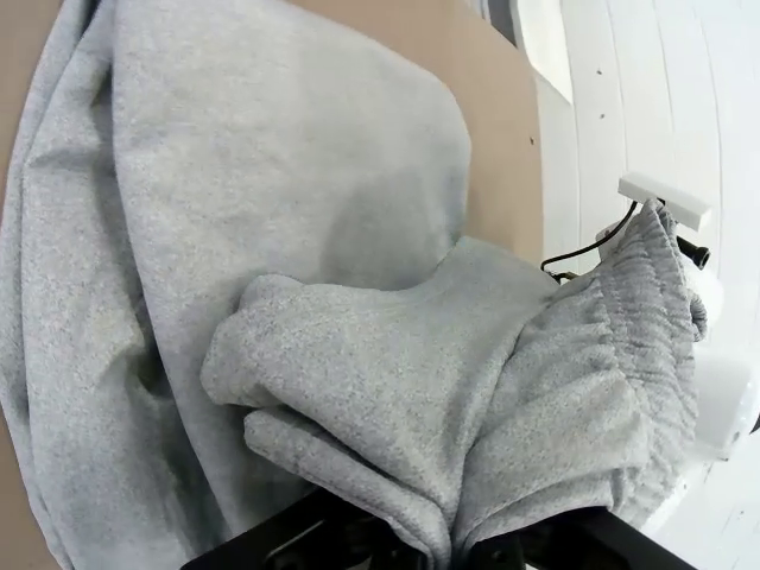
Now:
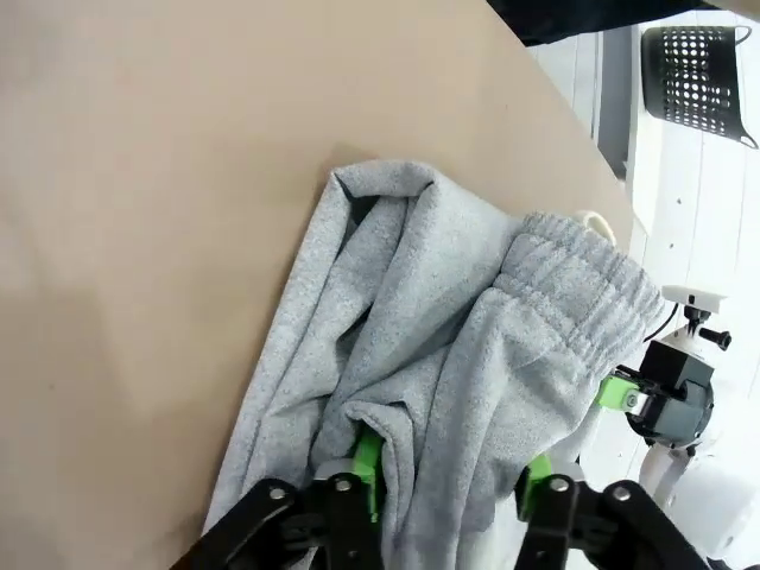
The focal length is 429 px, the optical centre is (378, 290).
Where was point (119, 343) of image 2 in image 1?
out of view
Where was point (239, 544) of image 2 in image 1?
on the gripper
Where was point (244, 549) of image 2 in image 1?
on the gripper
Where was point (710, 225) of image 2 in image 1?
[637, 86]
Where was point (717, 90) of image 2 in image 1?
out of view
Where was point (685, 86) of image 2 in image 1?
out of view
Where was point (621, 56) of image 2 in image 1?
out of view
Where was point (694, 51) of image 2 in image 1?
out of view
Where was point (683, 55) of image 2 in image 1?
out of view
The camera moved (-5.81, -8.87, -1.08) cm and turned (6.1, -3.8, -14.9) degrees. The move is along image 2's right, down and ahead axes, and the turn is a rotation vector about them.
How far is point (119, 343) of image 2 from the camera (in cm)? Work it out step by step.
Match in image 1: out of view, so can't triangulate
Estimated depth ≈ 8.7 cm
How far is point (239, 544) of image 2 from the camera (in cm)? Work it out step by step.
Match in image 1: it moves with the camera, so can't triangulate
Estimated depth ≈ 7.6 cm
